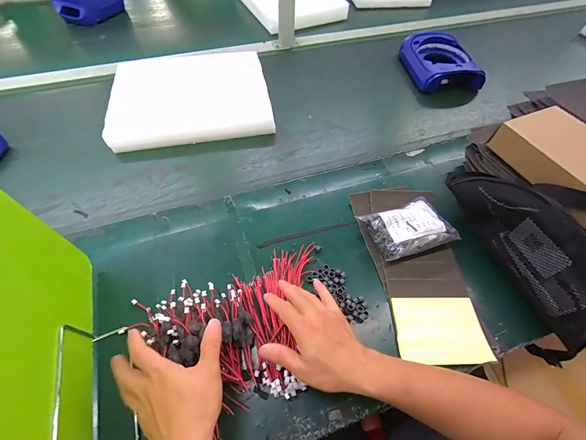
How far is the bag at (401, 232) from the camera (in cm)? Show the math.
Opposite edges: (355, 214), (461, 238)
Actual size ≈ 18.6 cm
Size in pixels = √((461 - 355)² + (238 - 214)²) = 109 px
Focal length ≈ 280 px
Depth = focal length · actual size / size in pixels = 280 · 18.6 / 109 = 47.8 cm
